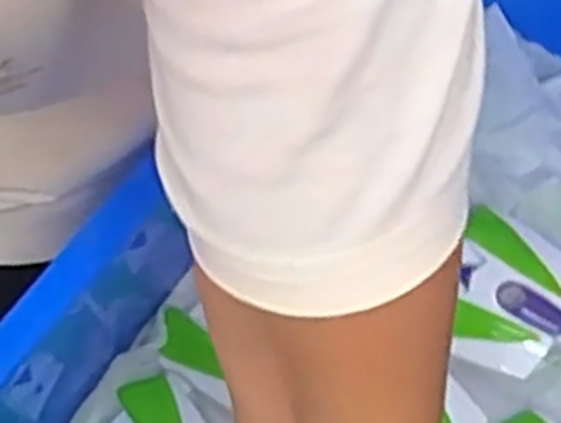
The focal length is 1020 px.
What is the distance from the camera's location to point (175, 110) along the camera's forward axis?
25.2 centimetres

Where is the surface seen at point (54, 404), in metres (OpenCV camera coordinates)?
(-0.131, 0.112, 0.578)

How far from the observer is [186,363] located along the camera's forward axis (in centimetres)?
59.7

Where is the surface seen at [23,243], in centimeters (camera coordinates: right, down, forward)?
(-12.7, 1.6, 49.8)

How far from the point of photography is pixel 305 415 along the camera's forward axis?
11.56 inches

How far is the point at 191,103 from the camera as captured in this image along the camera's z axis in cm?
24.2

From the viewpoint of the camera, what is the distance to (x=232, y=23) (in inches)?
8.44

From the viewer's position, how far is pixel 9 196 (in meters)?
0.466

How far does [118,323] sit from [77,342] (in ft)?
0.087

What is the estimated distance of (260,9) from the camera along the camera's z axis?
8.29 inches

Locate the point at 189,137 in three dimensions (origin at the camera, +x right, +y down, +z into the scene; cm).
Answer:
(-2.2, -1.8, 25.0)

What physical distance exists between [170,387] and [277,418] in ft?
0.919

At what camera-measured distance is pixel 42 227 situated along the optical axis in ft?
1.608

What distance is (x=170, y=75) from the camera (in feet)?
0.805
